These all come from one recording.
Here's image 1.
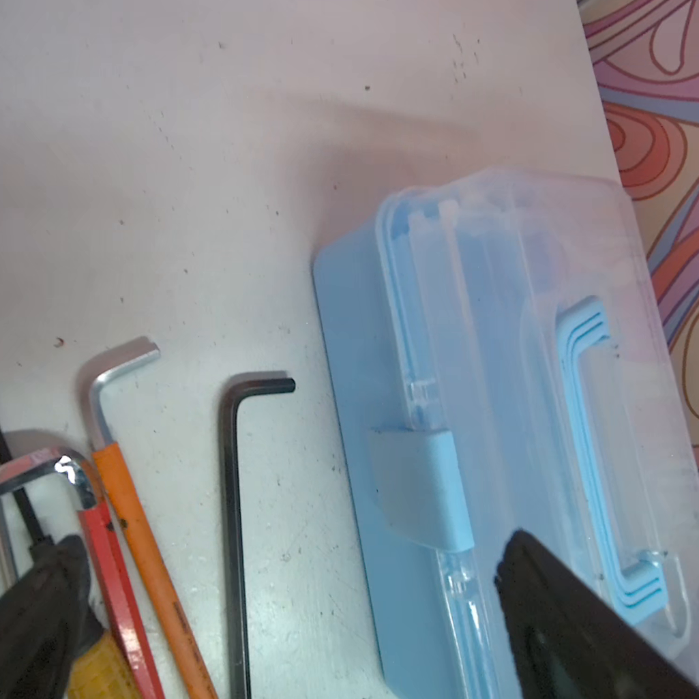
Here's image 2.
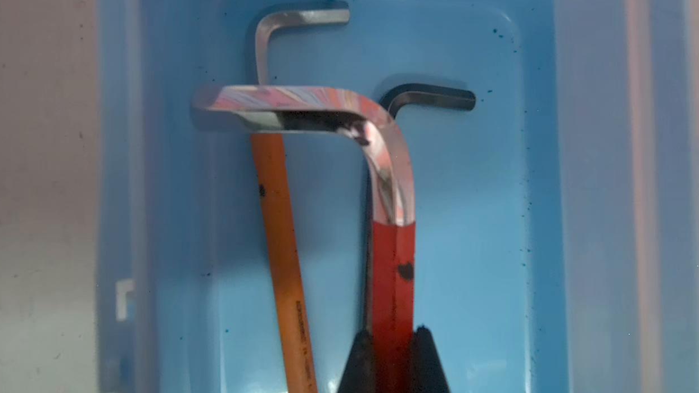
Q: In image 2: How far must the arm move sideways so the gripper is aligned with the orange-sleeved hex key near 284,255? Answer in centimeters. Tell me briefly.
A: Around 3 centimetres to the left.
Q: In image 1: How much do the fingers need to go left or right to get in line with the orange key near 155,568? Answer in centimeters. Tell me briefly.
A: Just about 6 centimetres to the left.
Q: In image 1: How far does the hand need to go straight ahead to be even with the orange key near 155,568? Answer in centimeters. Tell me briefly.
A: 7 centimetres or so.
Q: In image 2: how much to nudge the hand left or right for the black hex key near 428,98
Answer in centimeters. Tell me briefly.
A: 2 centimetres to the right.
